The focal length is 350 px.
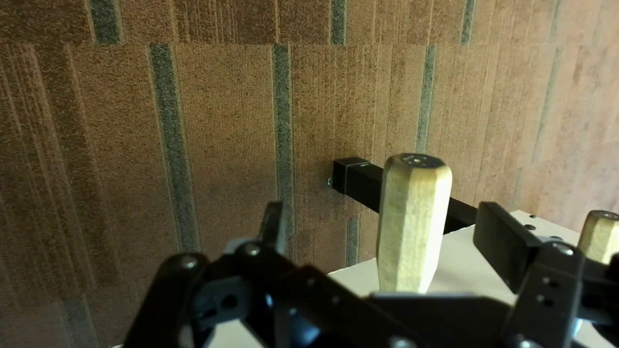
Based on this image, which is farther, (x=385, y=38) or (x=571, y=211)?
(x=571, y=211)

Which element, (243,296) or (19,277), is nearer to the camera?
(243,296)

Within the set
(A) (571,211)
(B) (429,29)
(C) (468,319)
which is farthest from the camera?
(A) (571,211)

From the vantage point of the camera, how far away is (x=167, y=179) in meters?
0.934

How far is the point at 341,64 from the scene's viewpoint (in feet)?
3.660

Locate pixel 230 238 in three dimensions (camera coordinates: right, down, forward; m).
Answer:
(-0.250, 0.192, 1.082)

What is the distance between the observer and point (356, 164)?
3.801ft

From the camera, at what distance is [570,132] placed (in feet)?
6.711

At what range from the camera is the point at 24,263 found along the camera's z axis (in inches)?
32.36

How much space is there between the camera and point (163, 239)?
3.199 feet

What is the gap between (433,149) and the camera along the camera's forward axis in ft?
4.817

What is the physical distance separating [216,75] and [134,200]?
0.383 metres

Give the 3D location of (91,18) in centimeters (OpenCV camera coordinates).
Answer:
(-47.0, -33.5, 75.6)

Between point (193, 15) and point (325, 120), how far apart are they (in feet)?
1.588

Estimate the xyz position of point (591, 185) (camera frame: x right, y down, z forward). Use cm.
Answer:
(191.0, 7.4, 243.4)

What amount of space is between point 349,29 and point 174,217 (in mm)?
761

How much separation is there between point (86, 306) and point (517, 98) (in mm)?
1864

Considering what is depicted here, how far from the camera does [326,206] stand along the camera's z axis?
4.095 feet

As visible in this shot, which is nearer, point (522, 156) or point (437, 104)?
point (437, 104)

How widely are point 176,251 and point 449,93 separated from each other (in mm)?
1155

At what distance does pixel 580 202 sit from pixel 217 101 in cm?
257.6

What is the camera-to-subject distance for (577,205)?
2.419 m

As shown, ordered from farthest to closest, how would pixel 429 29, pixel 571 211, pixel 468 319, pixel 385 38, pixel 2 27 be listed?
pixel 571 211
pixel 429 29
pixel 385 38
pixel 2 27
pixel 468 319
